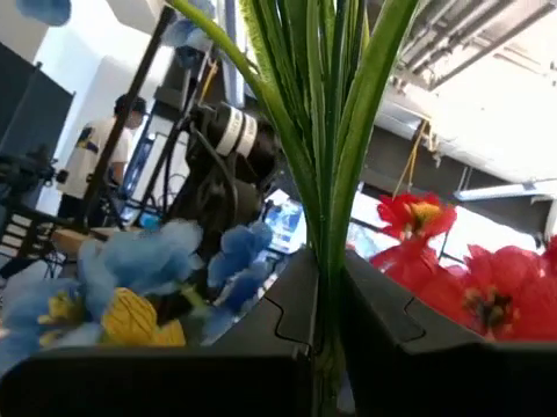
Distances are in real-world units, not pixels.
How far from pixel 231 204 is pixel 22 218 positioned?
5.099 ft

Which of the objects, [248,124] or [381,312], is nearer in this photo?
[381,312]

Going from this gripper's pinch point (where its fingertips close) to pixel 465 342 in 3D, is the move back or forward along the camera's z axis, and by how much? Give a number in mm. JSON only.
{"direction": "back", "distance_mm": 53}

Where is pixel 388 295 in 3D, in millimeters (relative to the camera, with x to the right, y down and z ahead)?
(22, 17, 74)

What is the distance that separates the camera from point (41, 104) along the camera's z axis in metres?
3.467

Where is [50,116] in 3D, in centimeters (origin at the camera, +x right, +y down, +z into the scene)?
(-214.9, -87.3, 361.9)

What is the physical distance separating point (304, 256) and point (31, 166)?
180.1cm

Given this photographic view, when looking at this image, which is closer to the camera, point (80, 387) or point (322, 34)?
point (80, 387)

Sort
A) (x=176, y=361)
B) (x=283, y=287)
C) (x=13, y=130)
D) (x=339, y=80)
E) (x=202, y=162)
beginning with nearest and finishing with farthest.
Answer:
(x=176, y=361)
(x=283, y=287)
(x=339, y=80)
(x=202, y=162)
(x=13, y=130)

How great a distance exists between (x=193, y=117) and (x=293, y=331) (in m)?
0.321

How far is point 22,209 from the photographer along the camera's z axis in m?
1.528

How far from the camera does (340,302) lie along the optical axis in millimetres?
93

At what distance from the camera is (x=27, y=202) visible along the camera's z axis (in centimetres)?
160.5

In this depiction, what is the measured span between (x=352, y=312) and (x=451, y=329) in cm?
2.5

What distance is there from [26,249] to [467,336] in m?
1.788

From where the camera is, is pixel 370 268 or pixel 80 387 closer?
pixel 80 387

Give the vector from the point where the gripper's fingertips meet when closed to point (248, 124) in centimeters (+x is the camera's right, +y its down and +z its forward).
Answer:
(-4.4, -9.8, 25.3)

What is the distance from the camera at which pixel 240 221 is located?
315mm

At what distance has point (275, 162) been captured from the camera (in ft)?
1.197

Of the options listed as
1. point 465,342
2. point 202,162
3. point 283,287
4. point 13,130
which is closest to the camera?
point 465,342

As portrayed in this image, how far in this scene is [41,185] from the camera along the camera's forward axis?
5.502 feet

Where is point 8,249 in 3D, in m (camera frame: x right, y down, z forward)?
(-1.057, 0.162, 1.515)

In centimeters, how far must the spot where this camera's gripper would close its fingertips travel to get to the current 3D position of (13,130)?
392.5

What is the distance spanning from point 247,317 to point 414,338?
2.8 cm

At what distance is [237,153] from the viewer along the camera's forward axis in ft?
1.149

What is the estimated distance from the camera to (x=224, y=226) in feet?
1.019
